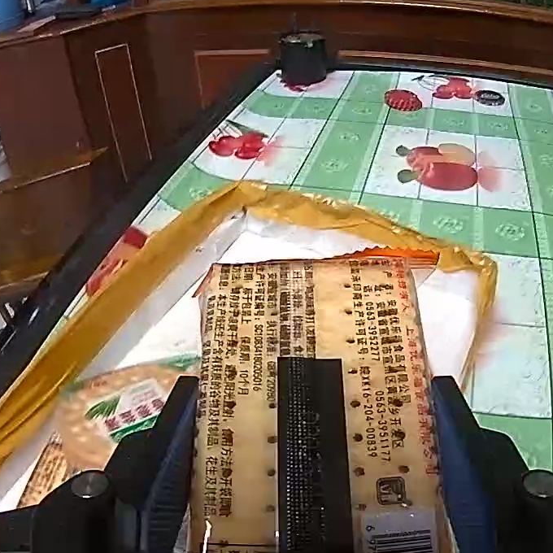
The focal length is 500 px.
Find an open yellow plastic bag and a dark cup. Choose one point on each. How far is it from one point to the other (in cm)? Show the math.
Open yellow plastic bag: pixel (144, 276), depth: about 28.1 cm
Dark cup: pixel (302, 57), depth: about 57.8 cm
Offset across the image: about 26.9 cm
Depth offset = 57.8 - 28.1 = 29.7 cm
Distance = sqrt(offset across the image^2 + depth offset^2) = sqrt(26.9^2 + 29.7^2) = 40.1 cm
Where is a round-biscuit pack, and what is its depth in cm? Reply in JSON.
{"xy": [111, 423], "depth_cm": 20.3}
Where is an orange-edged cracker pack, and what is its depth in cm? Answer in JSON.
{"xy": [315, 374], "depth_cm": 10.9}
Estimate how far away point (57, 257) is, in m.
0.781
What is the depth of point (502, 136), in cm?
47.9
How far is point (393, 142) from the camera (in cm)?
47.2
